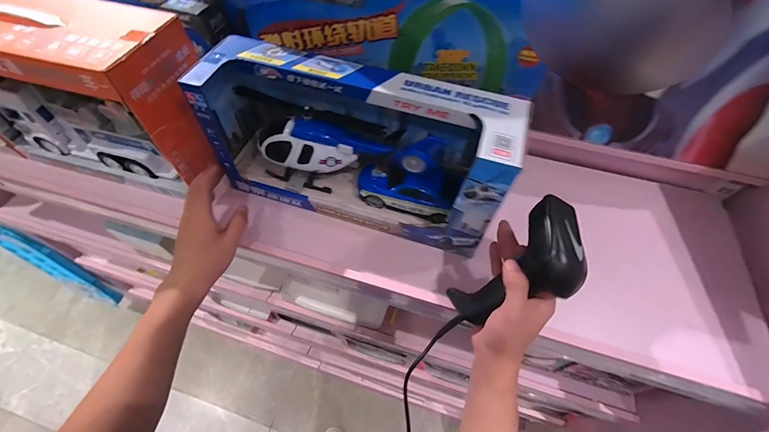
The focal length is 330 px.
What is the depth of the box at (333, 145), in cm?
45.4
